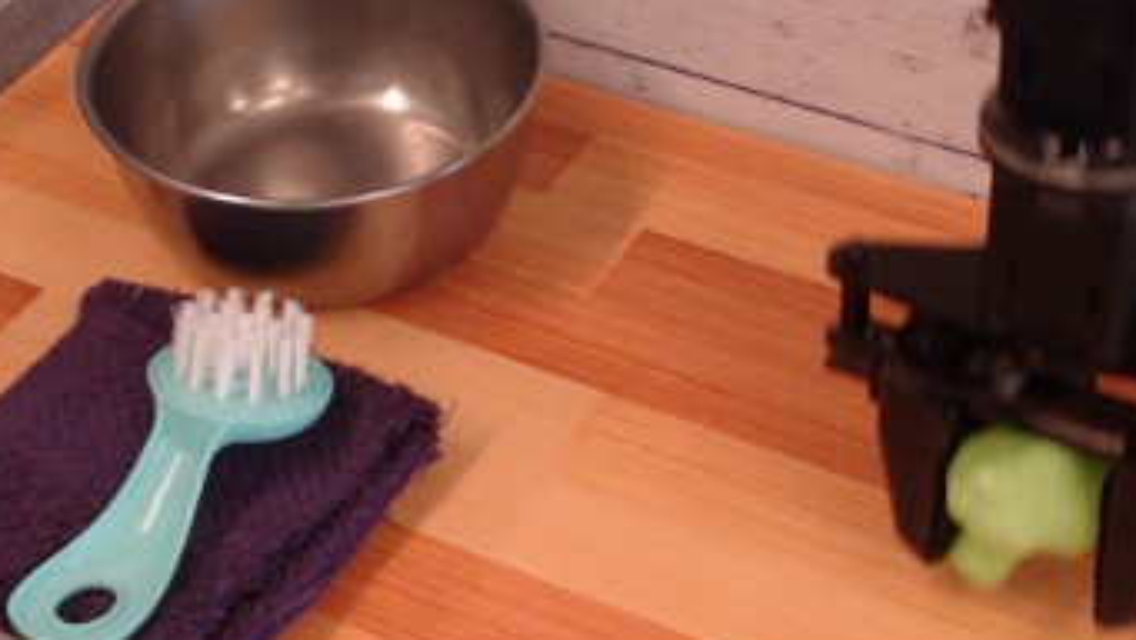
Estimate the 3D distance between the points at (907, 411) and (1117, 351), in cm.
4.9
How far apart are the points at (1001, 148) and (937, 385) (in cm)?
6.4
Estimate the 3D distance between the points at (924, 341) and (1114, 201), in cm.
6.2
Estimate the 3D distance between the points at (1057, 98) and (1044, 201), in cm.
2.1
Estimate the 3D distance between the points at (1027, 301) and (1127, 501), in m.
0.045
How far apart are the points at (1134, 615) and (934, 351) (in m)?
0.068
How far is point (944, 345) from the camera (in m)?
0.416
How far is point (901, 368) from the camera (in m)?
0.411
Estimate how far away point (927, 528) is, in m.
0.434
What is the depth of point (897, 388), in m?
0.413
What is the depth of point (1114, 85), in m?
0.348
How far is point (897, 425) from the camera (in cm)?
41.9
